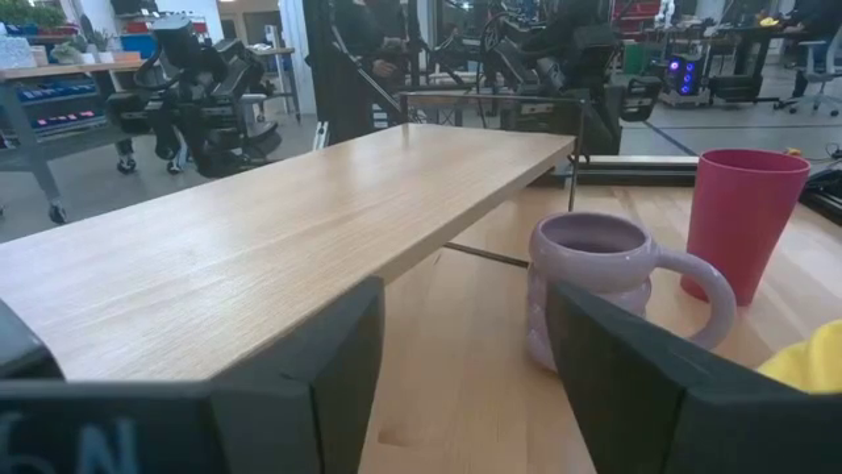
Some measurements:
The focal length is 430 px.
Q: If you want to line up with the handle at 679,262, is it a left or a right move? Format: JSON
A: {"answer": "right"}
Q: how far left-right is the yellow cloth at 805,366 relative to the hand
Measure in mm. Format: JSON Positive means right.
A: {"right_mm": 248}
Q: Could you tell me how far to the left or right the red cup at 750,179 is from the fingers? Measure in mm. Format: JSON Use signs: + is right.
A: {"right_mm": 260}
Q: Current distance from fingertips to the purple mug at 571,258? Measure in mm. Format: JSON
A: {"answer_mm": 194}
Q: tcp to the red cup at 750,179 along the approach axis, how far
Measure in mm. Format: JSON
A: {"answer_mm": 246}
Q: Going 300 mm along the direction the fingers point: short of the handle at 679,262 still? Format: JSON
A: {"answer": false}
